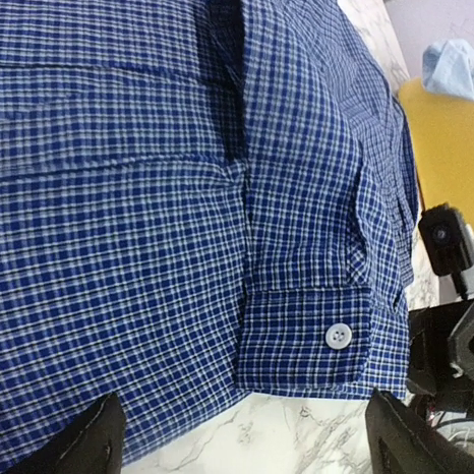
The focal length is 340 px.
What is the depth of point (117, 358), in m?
0.133
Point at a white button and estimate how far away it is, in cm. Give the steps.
Location: (339, 336)
Edges: (339, 323), (339, 349)
Span in pixels = 349 - 323 = 26 px
Physical span ≈ 1.2 cm
Depth = focal length × physical span / span in pixels = 340 × 1.2 / 26 = 15.7 cm
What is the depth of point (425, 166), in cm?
44.1
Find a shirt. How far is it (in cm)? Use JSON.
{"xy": [165, 188], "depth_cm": 15.6}
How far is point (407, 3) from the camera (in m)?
0.567
